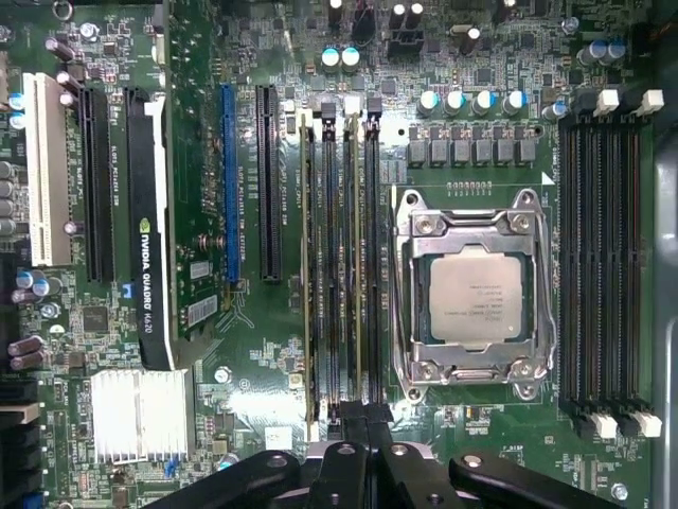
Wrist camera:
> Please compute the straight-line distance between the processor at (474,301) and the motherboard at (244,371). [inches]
4.5 inches
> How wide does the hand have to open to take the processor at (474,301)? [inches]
1.7 inches
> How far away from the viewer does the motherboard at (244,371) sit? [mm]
204 millimeters
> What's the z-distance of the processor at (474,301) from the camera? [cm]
19.6 centimeters
